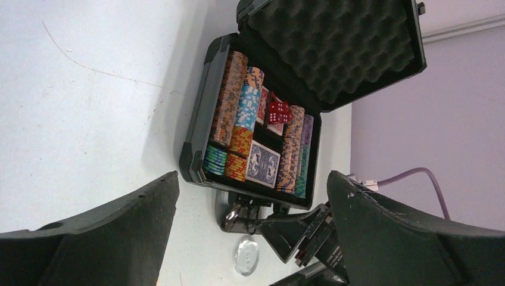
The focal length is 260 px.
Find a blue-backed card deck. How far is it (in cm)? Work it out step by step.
Position in the image: (264, 159)
Edges: (258, 183), (267, 147)
Apparent size = √((267 − 258)² + (183 − 147)²) = 37 px
Real size ≈ 6.4 cm
Depth = focal length × real size ÷ apparent size = 260 × 6.4 ÷ 37 = 45.0 cm
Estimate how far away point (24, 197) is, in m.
0.215
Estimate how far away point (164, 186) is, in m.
0.123
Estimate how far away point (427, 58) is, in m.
0.839
